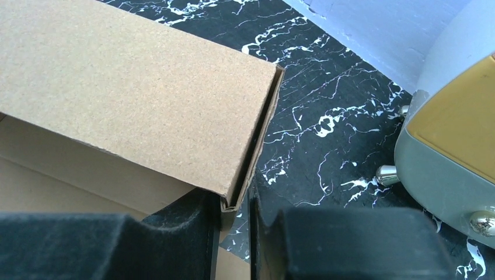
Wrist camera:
Q: Which side border of the image, left or right, has less space between it and the box at x=138, y=105?
A: left
Q: If this photo were cut into a left photo and a right photo, which one, left or right, would the box at x=138, y=105 mostly fit into?
A: left
